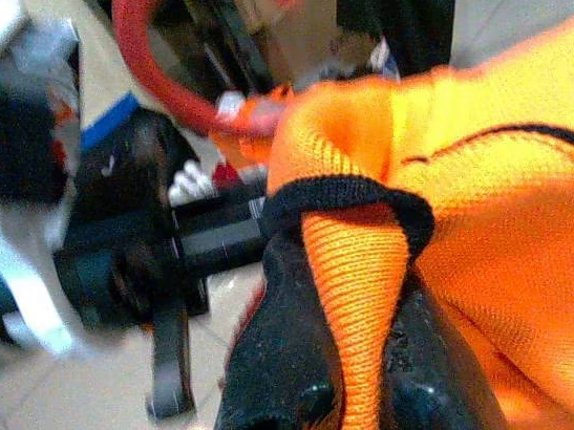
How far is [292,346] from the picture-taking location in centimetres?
6.0

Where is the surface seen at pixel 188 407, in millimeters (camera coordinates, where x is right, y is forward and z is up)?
(-31, 133, -60)

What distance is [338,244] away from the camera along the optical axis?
66 millimetres

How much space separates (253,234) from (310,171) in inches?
3.17

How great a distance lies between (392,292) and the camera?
0.214 ft

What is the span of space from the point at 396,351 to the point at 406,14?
37.39 inches

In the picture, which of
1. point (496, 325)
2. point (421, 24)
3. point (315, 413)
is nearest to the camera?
point (315, 413)

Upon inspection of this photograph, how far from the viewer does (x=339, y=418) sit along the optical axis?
5.9 centimetres

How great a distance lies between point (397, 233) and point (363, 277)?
1.0 cm

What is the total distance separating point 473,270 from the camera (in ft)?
0.310

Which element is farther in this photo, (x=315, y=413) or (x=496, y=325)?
(x=496, y=325)

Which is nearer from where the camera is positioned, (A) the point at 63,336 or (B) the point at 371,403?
(B) the point at 371,403

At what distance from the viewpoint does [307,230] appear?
0.071 m

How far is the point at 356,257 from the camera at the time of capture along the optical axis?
6.6 cm

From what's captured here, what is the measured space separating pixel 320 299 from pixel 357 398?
0.050ft

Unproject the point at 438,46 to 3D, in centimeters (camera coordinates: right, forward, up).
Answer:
(33.6, 92.5, 37.4)

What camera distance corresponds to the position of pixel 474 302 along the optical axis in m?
0.100

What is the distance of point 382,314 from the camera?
0.064 metres

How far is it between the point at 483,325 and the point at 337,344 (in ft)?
0.194

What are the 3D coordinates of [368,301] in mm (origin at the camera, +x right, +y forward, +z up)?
(12, 64, -13)

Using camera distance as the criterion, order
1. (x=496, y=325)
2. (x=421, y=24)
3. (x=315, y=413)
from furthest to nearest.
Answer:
(x=421, y=24)
(x=496, y=325)
(x=315, y=413)

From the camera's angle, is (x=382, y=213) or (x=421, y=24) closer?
(x=382, y=213)
